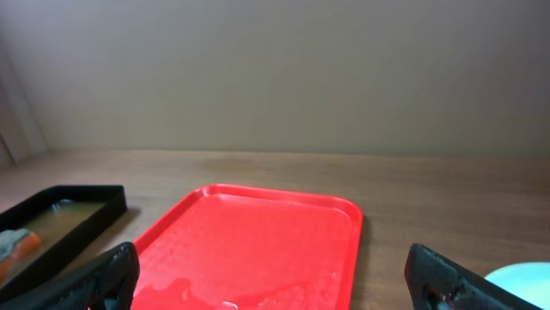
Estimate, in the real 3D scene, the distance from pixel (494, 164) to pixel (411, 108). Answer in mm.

178

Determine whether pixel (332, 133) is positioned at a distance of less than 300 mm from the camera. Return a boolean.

False

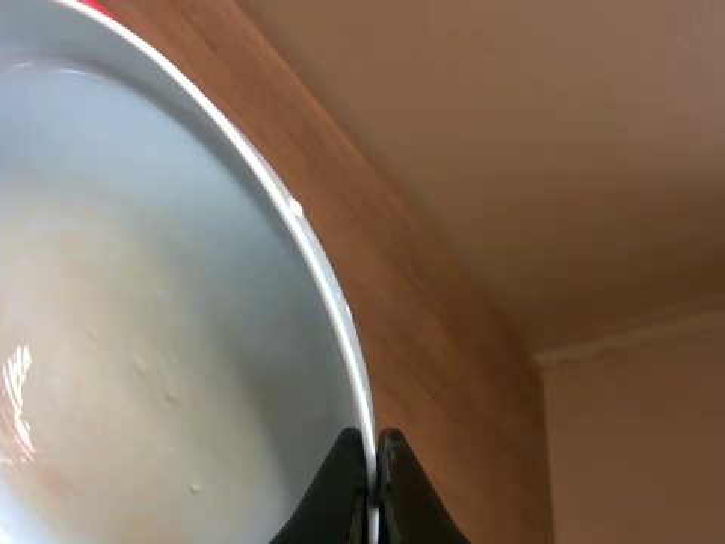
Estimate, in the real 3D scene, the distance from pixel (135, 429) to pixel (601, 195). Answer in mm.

656

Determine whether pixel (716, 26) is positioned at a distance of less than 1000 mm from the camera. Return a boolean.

True

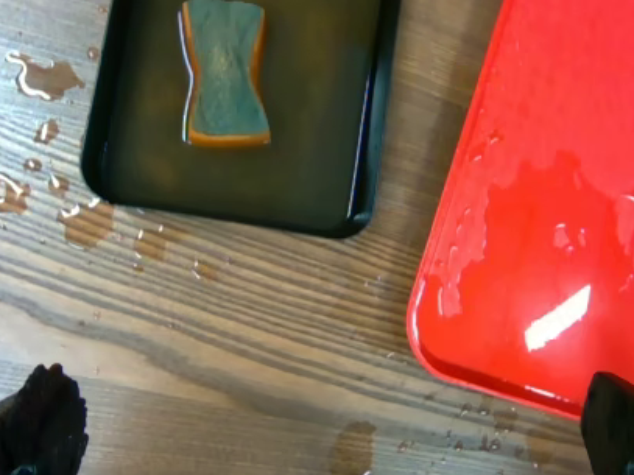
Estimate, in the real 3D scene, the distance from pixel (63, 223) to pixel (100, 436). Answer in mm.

142

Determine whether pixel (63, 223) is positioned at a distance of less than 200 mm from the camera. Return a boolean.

False

